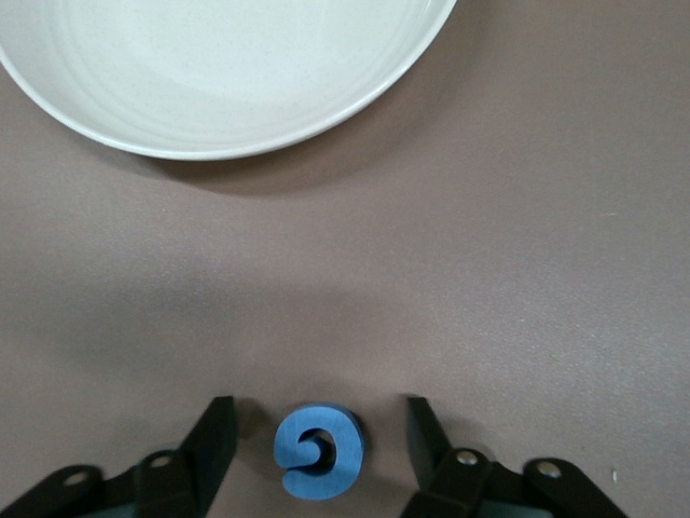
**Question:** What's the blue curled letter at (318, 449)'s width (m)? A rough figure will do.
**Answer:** About 0.03 metres, judging by the image.

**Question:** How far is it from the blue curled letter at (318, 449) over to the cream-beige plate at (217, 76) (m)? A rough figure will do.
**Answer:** ~0.16 metres

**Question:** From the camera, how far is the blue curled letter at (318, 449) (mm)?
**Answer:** The depth is 148 millimetres.

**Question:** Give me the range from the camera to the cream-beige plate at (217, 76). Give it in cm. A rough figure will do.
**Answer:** I'd say 18 centimetres.

